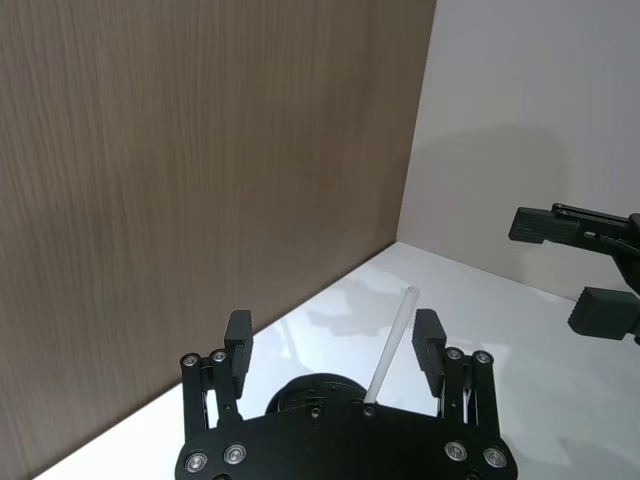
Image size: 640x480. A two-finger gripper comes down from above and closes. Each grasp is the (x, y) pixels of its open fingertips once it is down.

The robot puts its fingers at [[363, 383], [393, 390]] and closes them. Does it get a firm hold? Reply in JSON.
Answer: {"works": true}

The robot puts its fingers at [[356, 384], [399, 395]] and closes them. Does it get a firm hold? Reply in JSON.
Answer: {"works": true}

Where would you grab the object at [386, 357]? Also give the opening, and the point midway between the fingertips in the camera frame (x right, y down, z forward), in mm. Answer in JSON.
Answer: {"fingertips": [[360, 381], [396, 394]], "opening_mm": 30, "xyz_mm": [48, 118, 319]}

